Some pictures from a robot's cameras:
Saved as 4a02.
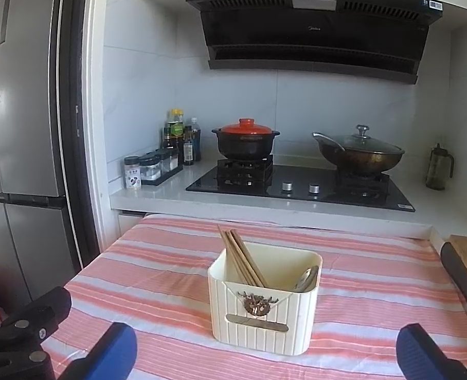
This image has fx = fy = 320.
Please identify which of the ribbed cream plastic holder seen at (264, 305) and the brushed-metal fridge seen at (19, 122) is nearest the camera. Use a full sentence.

When the ribbed cream plastic holder seen at (264, 305) and the brushed-metal fridge seen at (19, 122) are compared by distance to the camera, the closer is the ribbed cream plastic holder.

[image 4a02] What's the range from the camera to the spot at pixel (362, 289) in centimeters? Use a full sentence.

From the lens, the spot at pixel (362, 289) is about 58.8 cm away.

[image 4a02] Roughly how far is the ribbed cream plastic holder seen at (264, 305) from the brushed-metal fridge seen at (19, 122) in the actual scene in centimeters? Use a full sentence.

The Euclidean distance from the ribbed cream plastic holder seen at (264, 305) to the brushed-metal fridge seen at (19, 122) measures 112.9 cm.

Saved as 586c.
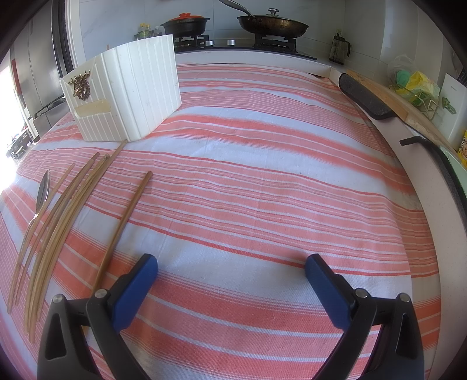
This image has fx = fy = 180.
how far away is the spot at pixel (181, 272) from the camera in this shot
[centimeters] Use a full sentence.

In camera coordinates, the spot at pixel (181, 272) has a depth of 10.4 cm.

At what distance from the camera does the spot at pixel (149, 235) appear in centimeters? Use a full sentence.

The spot at pixel (149, 235) appears at a camera distance of 12.0 cm.

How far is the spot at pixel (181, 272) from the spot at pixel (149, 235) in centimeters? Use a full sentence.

Measured point to point, the spot at pixel (181, 272) and the spot at pixel (149, 235) are 3.8 cm apart.

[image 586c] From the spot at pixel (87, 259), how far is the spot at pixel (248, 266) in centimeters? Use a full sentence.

As the crow flies, the spot at pixel (87, 259) to the spot at pixel (248, 266) is 12.7 cm.

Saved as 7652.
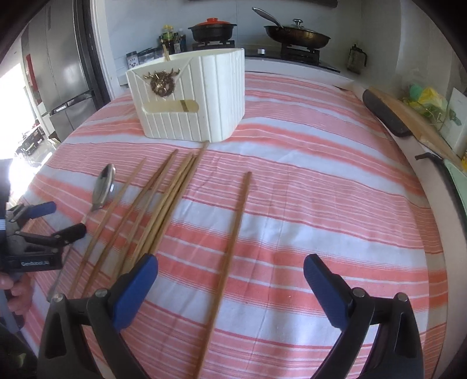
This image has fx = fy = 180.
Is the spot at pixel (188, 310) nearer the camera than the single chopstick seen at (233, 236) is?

Yes

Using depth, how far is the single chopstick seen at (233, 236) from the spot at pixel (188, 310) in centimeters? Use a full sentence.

A string stretched from the single chopstick seen at (233, 236) to the spot at pixel (188, 310) would measure 7.6 cm.

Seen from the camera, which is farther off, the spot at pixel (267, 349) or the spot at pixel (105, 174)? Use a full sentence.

Of the pair the spot at pixel (267, 349) and the spot at pixel (105, 174), the one farther out is the spot at pixel (105, 174).

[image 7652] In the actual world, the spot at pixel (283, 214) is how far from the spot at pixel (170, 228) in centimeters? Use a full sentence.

distance from the spot at pixel (283, 214) to the spot at pixel (170, 228) is roughly 11.0 cm

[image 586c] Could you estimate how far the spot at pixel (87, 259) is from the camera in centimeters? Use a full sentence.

The z-distance from the camera to the spot at pixel (87, 259) is 10.5 cm.

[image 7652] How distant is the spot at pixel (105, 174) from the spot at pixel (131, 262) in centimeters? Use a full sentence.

The vector from the spot at pixel (131, 262) to the spot at pixel (105, 174) has a length of 12.9 cm.

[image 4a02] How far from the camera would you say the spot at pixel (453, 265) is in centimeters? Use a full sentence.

Relative to the camera, the spot at pixel (453, 265) sits at a depth of 58.8 cm.

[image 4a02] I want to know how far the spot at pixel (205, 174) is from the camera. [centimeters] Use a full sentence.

From the lens, the spot at pixel (205, 174) is about 122.8 cm away.

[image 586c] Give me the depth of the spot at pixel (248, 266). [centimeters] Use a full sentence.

Looking through the camera, the spot at pixel (248, 266) is about 10.6 cm away.

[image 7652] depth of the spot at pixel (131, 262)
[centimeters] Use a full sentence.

From the look of it, the spot at pixel (131, 262) is 14.1 cm from the camera.

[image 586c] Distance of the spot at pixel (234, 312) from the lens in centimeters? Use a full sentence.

The camera is separated from the spot at pixel (234, 312) by 9.0 cm.

